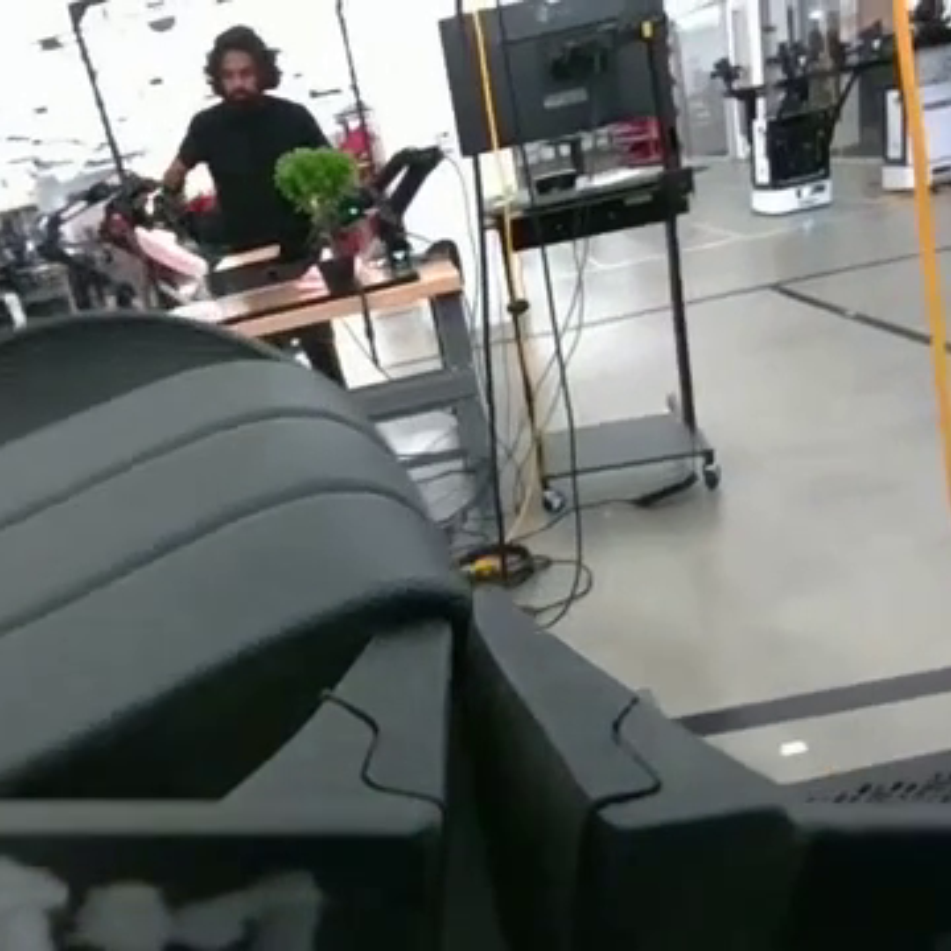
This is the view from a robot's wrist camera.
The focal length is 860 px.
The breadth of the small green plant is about 20cm.
